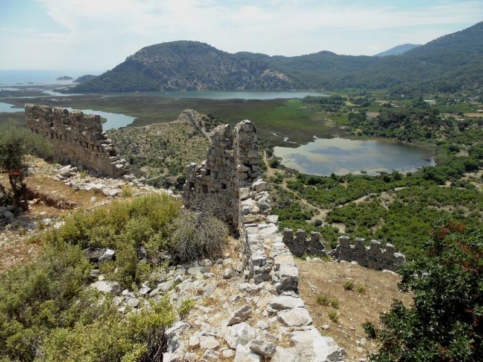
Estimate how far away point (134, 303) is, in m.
5.23
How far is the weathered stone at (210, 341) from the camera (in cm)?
384.8
